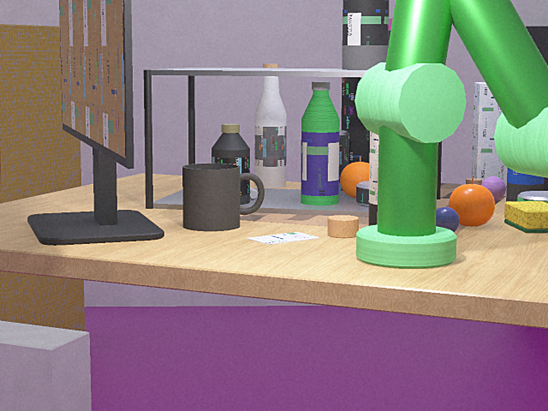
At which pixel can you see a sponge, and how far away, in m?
(527, 216), 1.459 m

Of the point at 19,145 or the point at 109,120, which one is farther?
the point at 19,145

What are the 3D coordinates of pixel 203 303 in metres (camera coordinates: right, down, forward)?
(-0.315, 0.438, 4.593)

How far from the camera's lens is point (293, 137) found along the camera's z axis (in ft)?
14.748

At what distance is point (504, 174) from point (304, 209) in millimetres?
421

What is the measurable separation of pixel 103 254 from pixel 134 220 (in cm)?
20.5

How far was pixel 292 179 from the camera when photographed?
4.523 m

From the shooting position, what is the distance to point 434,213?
49.35 inches

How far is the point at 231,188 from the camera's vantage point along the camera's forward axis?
147.3 cm

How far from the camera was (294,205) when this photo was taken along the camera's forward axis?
165.5 cm

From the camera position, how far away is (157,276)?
1247 millimetres

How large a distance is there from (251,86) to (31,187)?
3.806ft

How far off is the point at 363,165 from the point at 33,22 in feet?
9.843

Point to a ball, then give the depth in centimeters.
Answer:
[447,218], 142.4 centimeters

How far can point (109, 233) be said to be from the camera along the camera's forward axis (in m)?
1.395

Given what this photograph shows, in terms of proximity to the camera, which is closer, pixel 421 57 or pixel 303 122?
pixel 421 57

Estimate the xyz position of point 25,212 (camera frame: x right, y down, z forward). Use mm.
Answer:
(-394, 12, 1631)

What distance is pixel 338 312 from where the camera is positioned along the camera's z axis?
4.486m

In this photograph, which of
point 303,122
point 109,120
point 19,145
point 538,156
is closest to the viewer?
point 538,156
